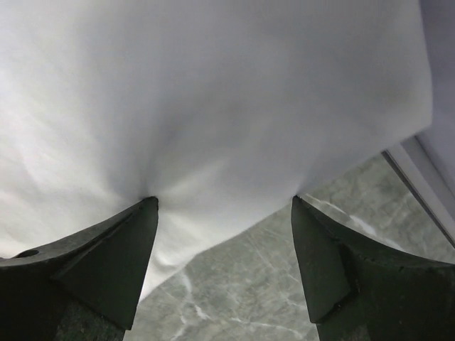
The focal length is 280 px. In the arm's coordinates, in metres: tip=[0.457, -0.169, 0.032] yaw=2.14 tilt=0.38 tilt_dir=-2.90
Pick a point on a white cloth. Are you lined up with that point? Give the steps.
White cloth: at (218, 108)
Where the gripper would land: (221, 193)
Gap right in the picture ≈ 0.000 m
Gap up in the picture ≈ 0.048 m
Picture right, in the arm's axes = (cos(yaw), sin(yaw)) = (cos(2.14), sin(2.14)) = (-0.539, 0.842)
Picture up, in the arm's axes = (-sin(yaw), cos(yaw)) = (-0.842, -0.539)
Move = gap right × picture right + gap up × picture up = 0.000 × (-0.539, 0.842) + 0.048 × (-0.842, -0.539) = (-0.040, -0.026) m
Target = tip + move = (0.457, -0.169) + (-0.040, -0.026) = (0.417, -0.195) m
Distance to move = √((-0.040)² + (-0.026)²) = 0.048 m
Lined up (within 0.02 m)? 0.048 ≥ 0.02, so no
